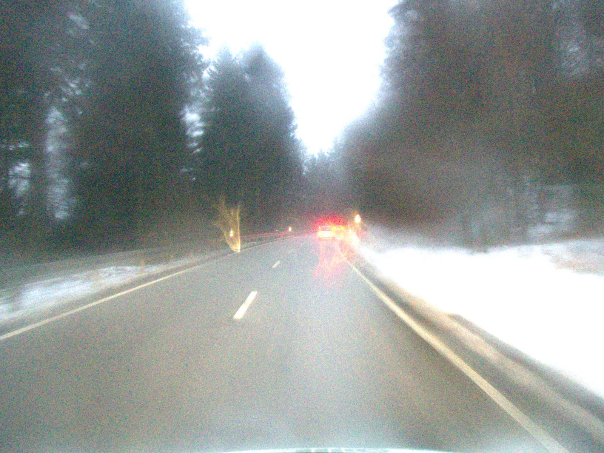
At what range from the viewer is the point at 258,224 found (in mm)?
63116

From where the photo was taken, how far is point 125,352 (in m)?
7.33

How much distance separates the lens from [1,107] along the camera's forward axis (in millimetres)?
18928

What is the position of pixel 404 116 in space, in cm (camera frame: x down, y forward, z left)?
(-588, 3424, -578)

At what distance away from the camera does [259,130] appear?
6378 cm

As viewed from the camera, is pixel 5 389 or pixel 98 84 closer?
pixel 5 389

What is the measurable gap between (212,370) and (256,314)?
13.1 ft

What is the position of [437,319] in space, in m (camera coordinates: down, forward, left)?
(1.49, 10.21, -2.27)

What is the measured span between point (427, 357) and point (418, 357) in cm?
16

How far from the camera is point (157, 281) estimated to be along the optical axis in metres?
16.4

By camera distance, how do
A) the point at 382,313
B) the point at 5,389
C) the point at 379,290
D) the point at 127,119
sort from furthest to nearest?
the point at 127,119 → the point at 379,290 → the point at 382,313 → the point at 5,389

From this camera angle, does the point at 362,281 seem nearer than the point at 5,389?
No

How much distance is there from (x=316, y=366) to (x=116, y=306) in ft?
19.6

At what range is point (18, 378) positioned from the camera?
622 centimetres

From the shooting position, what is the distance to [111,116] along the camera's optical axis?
2978 centimetres

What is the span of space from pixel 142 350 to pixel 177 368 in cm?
109

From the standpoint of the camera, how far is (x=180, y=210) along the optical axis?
142ft

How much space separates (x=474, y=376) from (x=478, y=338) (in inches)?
80.3

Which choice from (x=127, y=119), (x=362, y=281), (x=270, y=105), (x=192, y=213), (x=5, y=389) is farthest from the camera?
(x=270, y=105)

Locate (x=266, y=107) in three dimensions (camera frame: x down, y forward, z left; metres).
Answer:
(-11.88, 63.72, 3.72)

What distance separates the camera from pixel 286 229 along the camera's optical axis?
7818 cm

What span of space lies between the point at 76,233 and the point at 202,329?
20.7 meters

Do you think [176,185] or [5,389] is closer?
[5,389]
